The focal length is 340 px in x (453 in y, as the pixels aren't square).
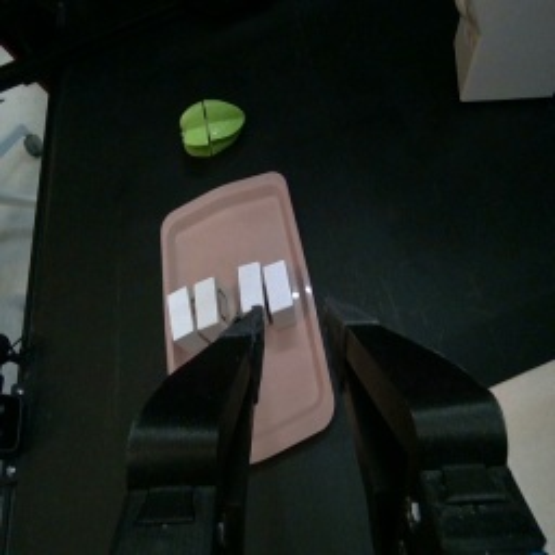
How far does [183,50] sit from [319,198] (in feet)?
1.032

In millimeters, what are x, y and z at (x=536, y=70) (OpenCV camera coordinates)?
(277, -166, 363)

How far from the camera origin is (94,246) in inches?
16.12

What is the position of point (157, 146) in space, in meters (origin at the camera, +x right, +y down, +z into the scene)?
(-0.164, -0.130, 0.456)

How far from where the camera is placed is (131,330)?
0.358 metres

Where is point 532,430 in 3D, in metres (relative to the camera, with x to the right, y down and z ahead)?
(0.197, 0.090, 0.263)

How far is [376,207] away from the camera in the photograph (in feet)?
1.196

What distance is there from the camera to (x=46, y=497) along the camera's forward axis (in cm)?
30.9

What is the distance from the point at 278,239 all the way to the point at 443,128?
0.700 feet

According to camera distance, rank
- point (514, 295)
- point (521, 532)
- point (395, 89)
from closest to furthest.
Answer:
point (521, 532) → point (514, 295) → point (395, 89)

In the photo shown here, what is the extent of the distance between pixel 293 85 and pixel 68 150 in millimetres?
328

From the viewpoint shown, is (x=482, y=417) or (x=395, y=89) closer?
(x=482, y=417)

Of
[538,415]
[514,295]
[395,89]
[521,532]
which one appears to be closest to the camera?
[521,532]

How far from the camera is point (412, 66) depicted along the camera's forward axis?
43.3cm

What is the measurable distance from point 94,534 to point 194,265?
206 mm

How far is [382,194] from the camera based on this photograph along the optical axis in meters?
0.370

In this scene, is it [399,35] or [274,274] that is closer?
[274,274]

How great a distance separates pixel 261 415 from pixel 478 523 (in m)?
0.255

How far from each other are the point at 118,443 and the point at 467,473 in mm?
323

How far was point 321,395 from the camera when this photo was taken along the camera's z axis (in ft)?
0.984

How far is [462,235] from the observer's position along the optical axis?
337mm

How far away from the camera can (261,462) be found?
0.292m

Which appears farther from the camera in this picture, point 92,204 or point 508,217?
point 92,204
